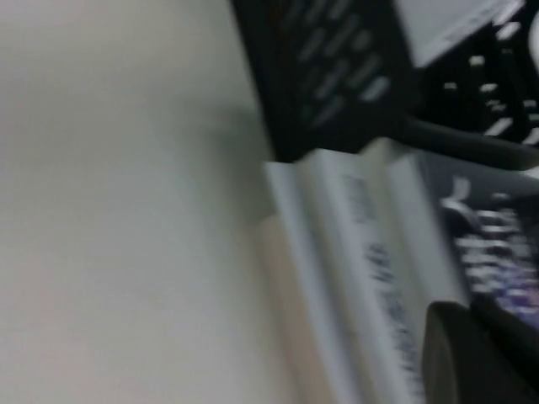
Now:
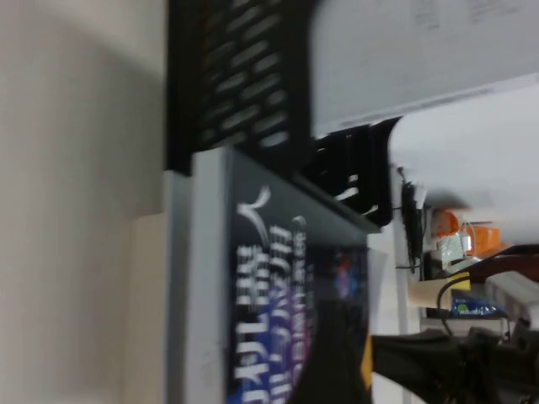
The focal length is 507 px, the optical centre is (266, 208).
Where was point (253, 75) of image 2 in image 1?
[330, 26]
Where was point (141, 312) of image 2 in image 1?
[289, 314]
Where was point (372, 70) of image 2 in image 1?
out of view
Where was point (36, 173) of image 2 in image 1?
[145, 206]
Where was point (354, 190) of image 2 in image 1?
[507, 114]
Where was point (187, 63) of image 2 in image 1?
[264, 46]
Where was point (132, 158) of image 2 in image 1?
[238, 162]
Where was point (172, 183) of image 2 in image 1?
[274, 174]
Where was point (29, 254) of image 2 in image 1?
[159, 285]
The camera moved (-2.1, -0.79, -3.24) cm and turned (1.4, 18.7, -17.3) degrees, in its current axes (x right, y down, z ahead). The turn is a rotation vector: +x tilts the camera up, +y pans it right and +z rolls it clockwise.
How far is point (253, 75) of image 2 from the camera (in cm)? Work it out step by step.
In image 1: (330, 26)
Lens distortion: small
Corrected for the turn = (330, 26) rotated by (-1.4, -18.7, 17.3) degrees = (215, 43)
Shift in x = 215 - 253 = -38 px
Pixels from centre = 215 - 266 = -51 px
Depth = (focal length * move right - pixels from centre * move ahead) / shift = (507 * (-2.1) - (-51) * (-3.24)) / (-38) = (-1064.7 - 165.24) / (-38) = -1229.94 / (-38) = 32.4 cm
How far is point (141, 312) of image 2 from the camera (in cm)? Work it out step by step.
In image 1: (289, 314)
Lens distortion: small
Corrected for the turn = (289, 314) rotated by (-1.4, -18.7, 17.3) degrees = (85, 309)
Shift in x = 85 - 141 = -56 px
Pixels from centre = 85 - 266 = -181 px
Depth = (focal length * move right - pixels from centre * move ahead) / shift = (507 * (-2.1) - (-181) * (-3.24)) / (-56) = (-1064.7 - 586.44) / (-56) = -1651.14 / (-56) = 29.5 cm
